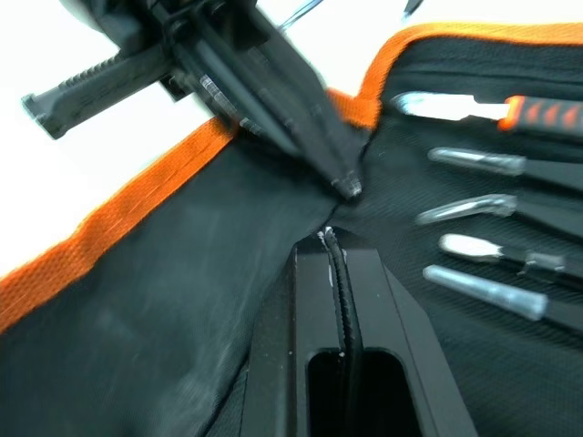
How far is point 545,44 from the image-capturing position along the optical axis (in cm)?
11.1

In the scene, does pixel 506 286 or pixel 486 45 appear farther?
pixel 486 45

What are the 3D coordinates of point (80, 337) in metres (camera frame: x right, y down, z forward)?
(-0.052, 0.030, 0.086)

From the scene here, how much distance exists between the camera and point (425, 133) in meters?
0.122

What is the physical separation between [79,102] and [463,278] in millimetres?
116

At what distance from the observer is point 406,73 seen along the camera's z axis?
5.09 inches

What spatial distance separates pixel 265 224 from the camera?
0.108 m

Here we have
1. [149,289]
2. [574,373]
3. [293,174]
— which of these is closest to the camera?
[574,373]

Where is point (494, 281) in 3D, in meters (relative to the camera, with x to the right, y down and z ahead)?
(0.052, 0.017, 0.090)

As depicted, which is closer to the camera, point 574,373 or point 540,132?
point 574,373

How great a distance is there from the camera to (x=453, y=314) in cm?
8.7

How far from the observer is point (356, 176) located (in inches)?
4.28

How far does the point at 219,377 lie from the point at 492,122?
0.358ft

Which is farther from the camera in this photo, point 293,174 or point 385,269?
point 293,174

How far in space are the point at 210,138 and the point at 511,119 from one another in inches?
3.80

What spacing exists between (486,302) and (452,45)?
90 mm

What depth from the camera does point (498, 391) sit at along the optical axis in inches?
2.89

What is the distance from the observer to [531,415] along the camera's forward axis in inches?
2.77

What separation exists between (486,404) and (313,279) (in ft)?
0.146

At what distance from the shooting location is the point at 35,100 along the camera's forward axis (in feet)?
0.312

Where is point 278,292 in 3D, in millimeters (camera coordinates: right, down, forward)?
(-3, 17, 76)

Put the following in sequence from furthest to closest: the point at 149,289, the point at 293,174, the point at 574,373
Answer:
1. the point at 293,174
2. the point at 149,289
3. the point at 574,373

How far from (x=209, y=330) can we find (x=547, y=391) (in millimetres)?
76
